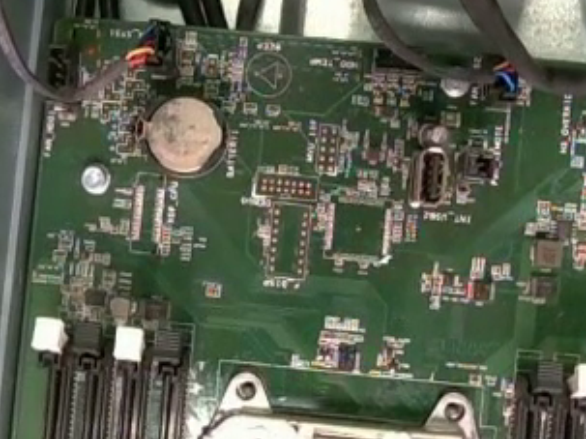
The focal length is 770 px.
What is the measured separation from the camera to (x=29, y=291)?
0.210 m

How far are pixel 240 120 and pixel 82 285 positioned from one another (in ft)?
0.204

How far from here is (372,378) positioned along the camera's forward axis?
207 mm

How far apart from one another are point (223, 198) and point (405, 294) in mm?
55

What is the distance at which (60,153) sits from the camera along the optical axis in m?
0.209

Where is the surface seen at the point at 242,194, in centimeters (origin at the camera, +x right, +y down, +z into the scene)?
(-1.4, -0.7, 20.8)

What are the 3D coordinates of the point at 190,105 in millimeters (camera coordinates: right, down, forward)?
(-27, -30, 202)

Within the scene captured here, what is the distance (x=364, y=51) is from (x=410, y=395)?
9.4 centimetres

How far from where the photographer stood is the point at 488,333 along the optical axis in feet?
0.676

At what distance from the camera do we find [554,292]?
8.04 inches

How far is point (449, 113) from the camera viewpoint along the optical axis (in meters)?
0.205

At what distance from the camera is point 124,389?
0.205 metres

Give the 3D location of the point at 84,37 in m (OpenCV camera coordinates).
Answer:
(-0.057, -0.050, 0.209)

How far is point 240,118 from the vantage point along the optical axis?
207 mm

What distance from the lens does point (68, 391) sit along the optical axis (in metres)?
0.205

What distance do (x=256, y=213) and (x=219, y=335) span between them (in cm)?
3.4

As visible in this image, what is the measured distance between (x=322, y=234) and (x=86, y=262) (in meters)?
0.065

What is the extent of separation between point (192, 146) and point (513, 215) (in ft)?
0.288
